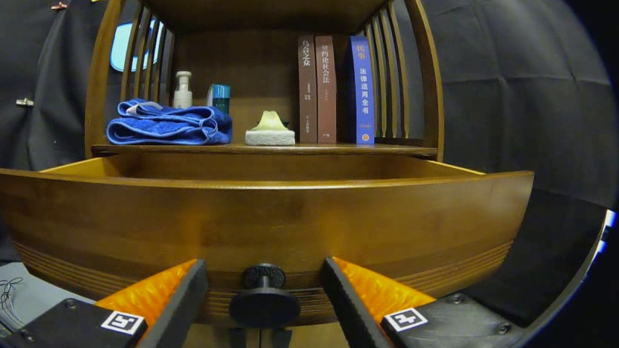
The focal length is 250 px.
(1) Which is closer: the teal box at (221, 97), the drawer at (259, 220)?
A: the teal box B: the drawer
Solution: B: the drawer
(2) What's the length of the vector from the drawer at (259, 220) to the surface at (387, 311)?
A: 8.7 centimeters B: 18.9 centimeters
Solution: A: 8.7 centimeters
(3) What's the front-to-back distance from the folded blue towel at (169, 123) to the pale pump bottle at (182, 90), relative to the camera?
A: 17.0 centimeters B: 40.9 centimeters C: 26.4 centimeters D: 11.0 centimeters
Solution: A: 17.0 centimeters
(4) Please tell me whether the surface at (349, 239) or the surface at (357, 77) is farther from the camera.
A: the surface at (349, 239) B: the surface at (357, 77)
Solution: B: the surface at (357, 77)
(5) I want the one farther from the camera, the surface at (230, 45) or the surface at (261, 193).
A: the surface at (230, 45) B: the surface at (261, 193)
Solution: A: the surface at (230, 45)
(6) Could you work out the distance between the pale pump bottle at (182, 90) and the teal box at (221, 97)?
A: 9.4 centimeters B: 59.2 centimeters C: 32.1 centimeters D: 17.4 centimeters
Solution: A: 9.4 centimeters
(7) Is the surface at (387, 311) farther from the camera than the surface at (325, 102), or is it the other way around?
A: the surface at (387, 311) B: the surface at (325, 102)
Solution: B: the surface at (325, 102)
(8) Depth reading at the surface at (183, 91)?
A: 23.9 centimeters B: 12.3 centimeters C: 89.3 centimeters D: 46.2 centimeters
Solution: D: 46.2 centimeters
